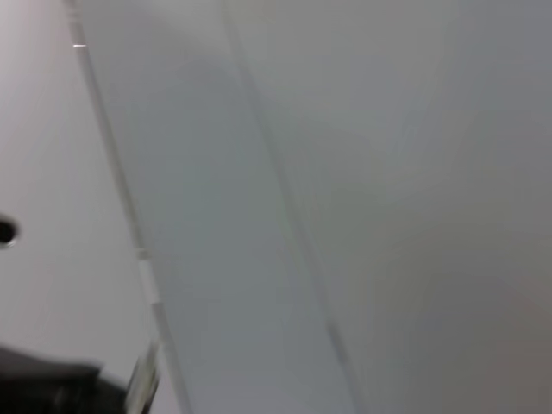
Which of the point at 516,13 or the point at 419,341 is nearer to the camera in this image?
the point at 516,13

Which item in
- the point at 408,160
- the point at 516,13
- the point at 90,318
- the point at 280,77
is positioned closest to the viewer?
the point at 516,13

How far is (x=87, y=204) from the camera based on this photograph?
2.969 feet

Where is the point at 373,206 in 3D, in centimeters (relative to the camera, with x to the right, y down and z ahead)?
(9.7, -0.2, 55.1)

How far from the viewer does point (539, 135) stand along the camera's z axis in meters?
0.43

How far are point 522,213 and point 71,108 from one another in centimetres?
78.8

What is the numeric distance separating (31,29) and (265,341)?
700 mm

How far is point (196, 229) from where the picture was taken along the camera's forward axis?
2.605 feet

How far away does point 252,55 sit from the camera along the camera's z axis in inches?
25.63

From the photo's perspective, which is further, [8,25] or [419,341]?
[8,25]

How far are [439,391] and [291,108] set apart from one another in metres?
0.34

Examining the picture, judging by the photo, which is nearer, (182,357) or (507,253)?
(507,253)

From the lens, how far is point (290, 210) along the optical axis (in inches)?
25.29

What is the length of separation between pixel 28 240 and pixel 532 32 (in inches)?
29.38

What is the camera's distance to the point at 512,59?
1.421 ft

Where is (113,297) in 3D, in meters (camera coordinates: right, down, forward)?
(-0.281, 0.149, 0.880)

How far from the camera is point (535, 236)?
0.44 metres

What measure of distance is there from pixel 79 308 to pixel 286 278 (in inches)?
15.00

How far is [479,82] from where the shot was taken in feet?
1.49

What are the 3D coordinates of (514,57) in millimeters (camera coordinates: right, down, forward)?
(191, -124, 432)

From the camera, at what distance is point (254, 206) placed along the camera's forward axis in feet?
2.26

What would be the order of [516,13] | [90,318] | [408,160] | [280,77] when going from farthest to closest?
[90,318] → [280,77] → [408,160] → [516,13]

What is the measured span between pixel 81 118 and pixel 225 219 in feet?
1.30
